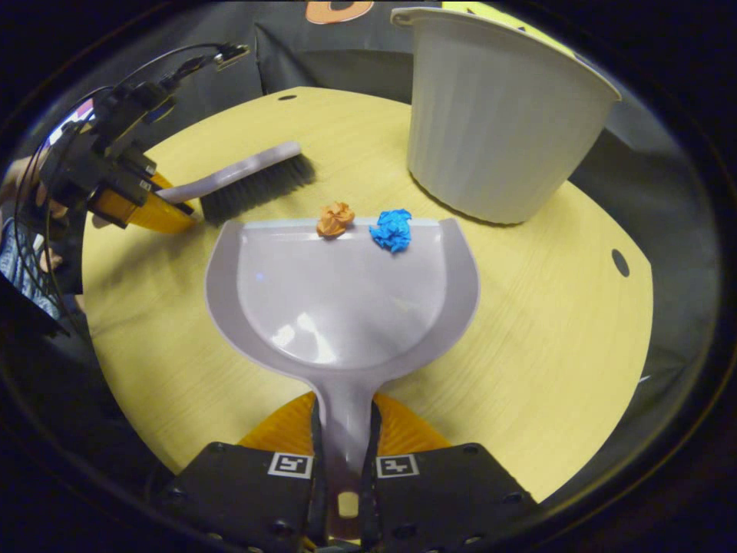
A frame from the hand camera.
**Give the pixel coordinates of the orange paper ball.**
<335, 219>

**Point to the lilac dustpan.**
<346, 307>

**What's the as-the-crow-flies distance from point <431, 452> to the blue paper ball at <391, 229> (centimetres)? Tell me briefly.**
Somewhere around 17.9 centimeters.

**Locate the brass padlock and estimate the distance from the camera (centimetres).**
I can't spot any brass padlock.

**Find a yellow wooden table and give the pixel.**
<546, 331>

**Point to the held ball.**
I can't find the held ball in this picture.

